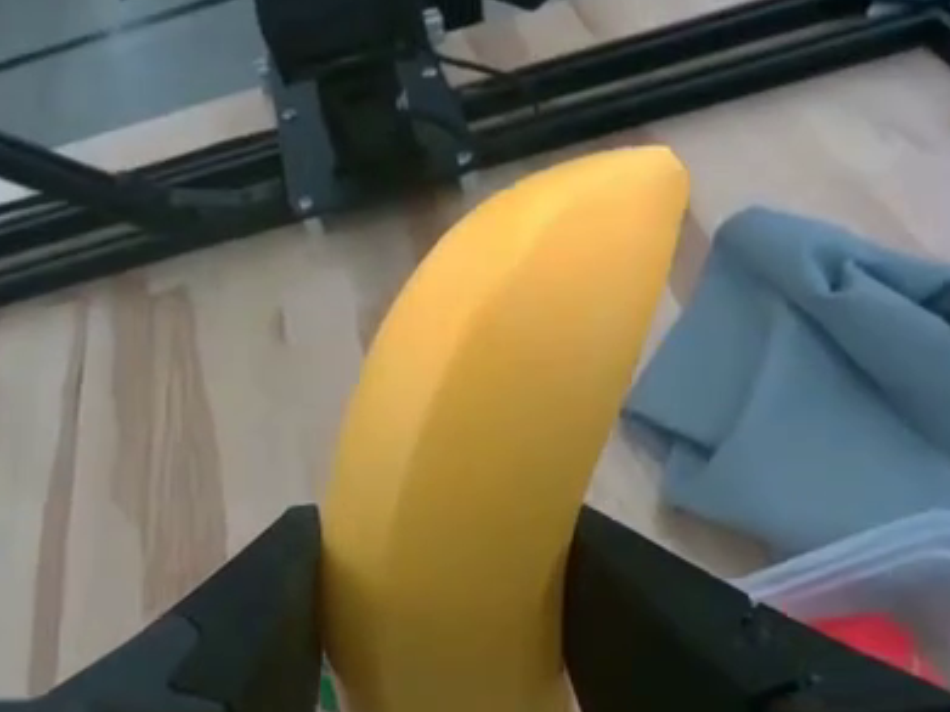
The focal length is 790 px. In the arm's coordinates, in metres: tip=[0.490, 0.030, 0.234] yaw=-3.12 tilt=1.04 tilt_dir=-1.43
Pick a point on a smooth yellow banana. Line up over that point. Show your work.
Smooth yellow banana: pixel (494, 465)
Where the gripper would land: (439, 532)
Offset right in the picture ≈ 0.009 m
Offset up in the picture ≈ -0.005 m (measured parallel to the ground, though from here the point appears above the landing spot)
Picture right, in the arm's axes = (cos(yaw), sin(yaw)) = (cos(-3.12), sin(-3.12)) = (-1.000, -0.022)
Picture up, in the arm's axes = (-sin(yaw), cos(yaw)) = (0.022, -1.000)
Move = offset right · picture right + offset up · picture up = 0.009 · (-1.000, -0.022) + (-0.005) · (0.022, -1.000) = (-0.009, 0.005) m
Target = tip + move = (0.490, 0.030) + (-0.009, 0.005) = (0.481, 0.035) m
Distance to move = √((-0.009)² + 0.005²) = 0.010 m
Lined up to begin with (within 0.02 m)? 0.010 < 0.02, so yes
